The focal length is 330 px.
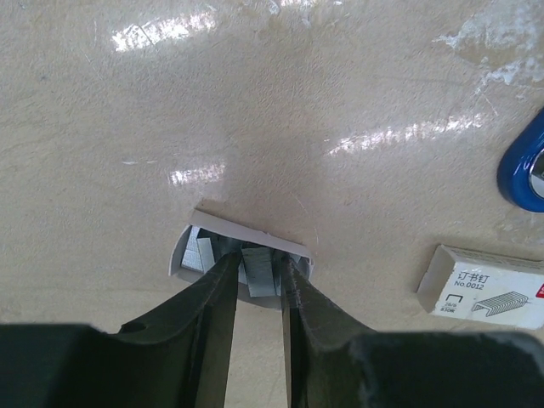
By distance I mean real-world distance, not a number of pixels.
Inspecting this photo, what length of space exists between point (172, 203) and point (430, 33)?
12.2 centimetres

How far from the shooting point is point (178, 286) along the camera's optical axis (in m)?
0.169

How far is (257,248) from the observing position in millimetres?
151

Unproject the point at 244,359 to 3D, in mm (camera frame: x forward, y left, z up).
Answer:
(191, 19, -88)

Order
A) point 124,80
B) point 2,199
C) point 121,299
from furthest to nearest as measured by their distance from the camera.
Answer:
point 121,299 → point 2,199 → point 124,80

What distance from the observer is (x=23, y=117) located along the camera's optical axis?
0.438ft

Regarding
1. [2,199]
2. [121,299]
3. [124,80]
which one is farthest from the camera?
[121,299]

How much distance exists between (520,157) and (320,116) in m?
0.080

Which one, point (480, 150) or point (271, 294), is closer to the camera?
point (480, 150)

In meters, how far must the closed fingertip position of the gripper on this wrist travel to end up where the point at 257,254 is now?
0.004

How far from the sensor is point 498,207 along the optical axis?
0.475ft

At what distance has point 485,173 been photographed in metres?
0.138

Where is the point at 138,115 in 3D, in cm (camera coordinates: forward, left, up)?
(13.2, 5.6, 3.7)

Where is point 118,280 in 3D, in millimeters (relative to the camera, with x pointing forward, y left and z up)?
(169, 81, -38)

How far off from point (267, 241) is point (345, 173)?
1.79 inches

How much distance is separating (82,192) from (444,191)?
160mm

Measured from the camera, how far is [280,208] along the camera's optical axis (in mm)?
148

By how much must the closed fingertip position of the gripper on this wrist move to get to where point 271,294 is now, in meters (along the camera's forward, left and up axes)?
(0.011, -0.005, -0.018)

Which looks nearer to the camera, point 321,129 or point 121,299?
point 321,129

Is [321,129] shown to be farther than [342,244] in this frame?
No

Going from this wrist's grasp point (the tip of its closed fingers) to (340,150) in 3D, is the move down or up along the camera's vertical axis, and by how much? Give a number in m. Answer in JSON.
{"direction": "up", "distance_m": 0.047}

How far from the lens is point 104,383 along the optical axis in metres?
0.038

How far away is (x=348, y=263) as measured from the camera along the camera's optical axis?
0.525 feet

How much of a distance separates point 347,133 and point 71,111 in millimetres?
111

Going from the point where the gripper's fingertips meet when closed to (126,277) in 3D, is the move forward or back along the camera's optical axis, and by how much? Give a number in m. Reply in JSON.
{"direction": "forward", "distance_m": 0.020}

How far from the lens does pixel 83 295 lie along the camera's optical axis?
6.84 inches
